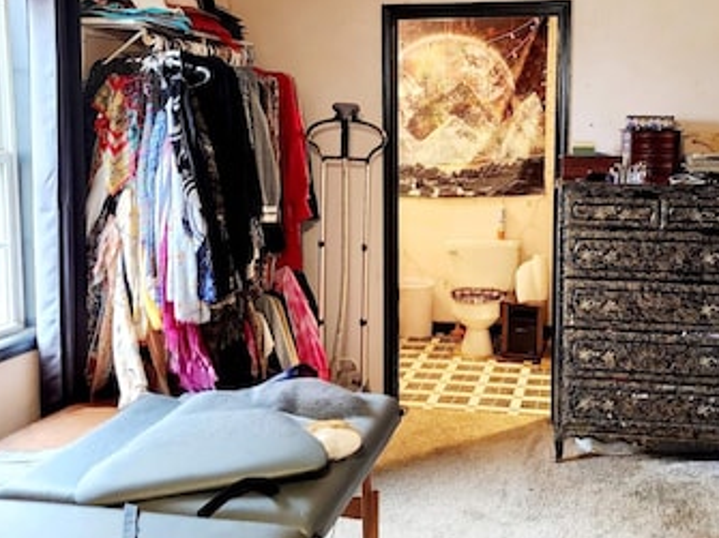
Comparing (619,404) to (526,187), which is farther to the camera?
(526,187)

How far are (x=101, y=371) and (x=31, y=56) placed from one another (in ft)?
3.73

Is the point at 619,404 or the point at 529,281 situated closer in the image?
the point at 619,404

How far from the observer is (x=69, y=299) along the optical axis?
10.3 feet

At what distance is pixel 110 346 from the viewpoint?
3321mm

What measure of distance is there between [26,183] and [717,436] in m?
2.80

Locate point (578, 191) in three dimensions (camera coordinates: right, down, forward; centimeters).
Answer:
(89, -31, 354)

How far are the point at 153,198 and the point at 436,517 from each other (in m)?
1.54

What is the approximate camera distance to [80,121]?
311cm

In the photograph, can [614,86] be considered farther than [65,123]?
Yes

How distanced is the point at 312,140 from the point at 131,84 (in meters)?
1.19

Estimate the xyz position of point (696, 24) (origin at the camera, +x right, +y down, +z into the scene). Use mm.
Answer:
(1483, -1076, 3799)

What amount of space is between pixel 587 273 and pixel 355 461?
6.72 ft

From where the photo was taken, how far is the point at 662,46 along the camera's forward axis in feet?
12.7

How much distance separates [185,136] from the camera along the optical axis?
3.23 metres

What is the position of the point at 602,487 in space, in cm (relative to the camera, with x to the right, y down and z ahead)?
(96, 86, 348)

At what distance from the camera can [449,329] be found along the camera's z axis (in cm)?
612

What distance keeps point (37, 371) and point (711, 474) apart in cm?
260

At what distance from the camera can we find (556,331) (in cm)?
374

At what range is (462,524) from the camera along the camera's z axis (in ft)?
10.4

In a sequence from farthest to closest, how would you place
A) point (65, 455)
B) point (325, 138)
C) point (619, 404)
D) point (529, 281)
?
point (529, 281) → point (325, 138) → point (619, 404) → point (65, 455)

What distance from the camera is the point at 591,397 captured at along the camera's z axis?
364 cm

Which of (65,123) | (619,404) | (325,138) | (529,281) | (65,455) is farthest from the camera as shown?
(529,281)
